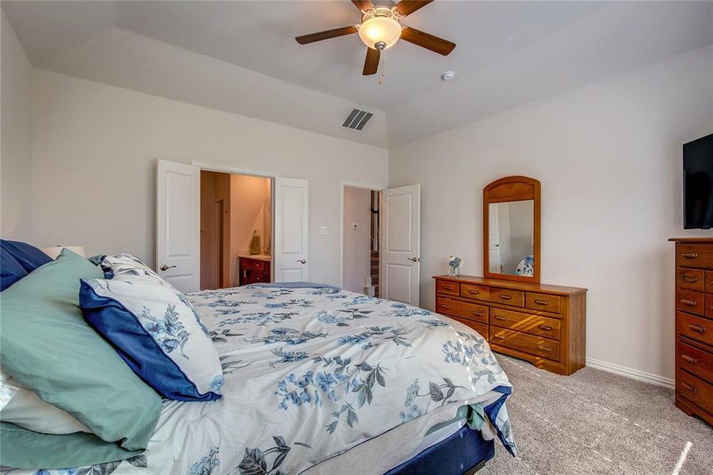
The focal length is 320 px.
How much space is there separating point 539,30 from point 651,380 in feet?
10.2

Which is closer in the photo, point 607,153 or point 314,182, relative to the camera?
point 607,153

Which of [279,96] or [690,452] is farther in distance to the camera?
[279,96]

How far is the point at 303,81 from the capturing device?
363cm

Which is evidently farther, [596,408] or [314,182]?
[314,182]

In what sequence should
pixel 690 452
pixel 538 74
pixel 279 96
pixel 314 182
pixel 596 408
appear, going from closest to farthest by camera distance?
pixel 690 452 → pixel 596 408 → pixel 538 74 → pixel 279 96 → pixel 314 182

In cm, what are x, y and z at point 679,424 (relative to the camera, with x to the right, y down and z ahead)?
(206, 120, 204)

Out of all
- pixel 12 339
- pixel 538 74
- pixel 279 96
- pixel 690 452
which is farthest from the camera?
pixel 279 96

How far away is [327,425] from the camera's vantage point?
41.1 inches

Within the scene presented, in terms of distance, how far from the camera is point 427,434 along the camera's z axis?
4.10ft

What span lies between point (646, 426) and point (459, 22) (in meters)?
3.19

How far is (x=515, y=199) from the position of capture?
11.8ft

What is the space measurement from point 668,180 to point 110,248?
5037 mm

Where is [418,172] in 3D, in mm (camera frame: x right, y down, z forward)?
(936, -971, 4801)

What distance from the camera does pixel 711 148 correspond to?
2.21m

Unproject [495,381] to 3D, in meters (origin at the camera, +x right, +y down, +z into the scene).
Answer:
(0.64, 0.66, 1.47)

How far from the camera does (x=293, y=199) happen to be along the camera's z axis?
4.26m

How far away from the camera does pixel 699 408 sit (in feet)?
6.68

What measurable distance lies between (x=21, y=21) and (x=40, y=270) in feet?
7.36

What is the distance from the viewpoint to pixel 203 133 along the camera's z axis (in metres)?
3.68

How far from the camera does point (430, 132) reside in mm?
4504

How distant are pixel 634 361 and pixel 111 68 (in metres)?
5.38

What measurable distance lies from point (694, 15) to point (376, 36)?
235 cm
